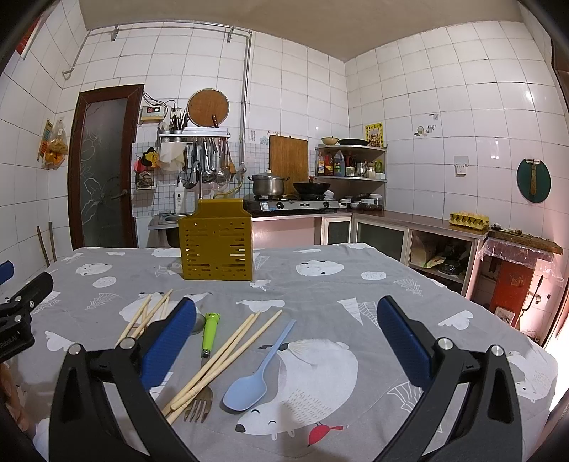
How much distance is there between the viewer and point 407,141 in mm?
1775

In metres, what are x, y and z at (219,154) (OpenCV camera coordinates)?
(-0.542, -0.653, 1.678)

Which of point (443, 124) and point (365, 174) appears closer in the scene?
point (443, 124)

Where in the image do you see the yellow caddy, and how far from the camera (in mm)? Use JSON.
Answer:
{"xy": [216, 245], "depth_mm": 425}

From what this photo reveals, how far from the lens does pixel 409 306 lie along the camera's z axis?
0.313 metres

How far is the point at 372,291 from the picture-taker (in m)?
0.381

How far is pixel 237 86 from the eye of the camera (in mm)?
1661

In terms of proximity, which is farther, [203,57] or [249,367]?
[203,57]

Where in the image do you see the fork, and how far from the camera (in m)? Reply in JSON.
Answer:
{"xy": [200, 402], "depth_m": 0.145}

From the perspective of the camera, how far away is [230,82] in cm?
161.8

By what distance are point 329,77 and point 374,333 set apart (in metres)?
2.795

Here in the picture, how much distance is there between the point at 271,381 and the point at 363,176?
213.3cm

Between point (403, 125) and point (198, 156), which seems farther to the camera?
point (403, 125)

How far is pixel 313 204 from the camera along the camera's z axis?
1.672 metres

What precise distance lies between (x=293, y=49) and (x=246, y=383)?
9.116 ft

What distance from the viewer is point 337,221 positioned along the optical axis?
1.737 meters

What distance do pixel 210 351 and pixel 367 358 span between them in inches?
7.26

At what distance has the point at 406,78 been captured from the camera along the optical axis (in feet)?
5.134

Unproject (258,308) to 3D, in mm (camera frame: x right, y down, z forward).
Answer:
(-42, 119, 333)

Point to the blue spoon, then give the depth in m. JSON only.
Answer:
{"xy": [256, 373], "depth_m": 0.193}
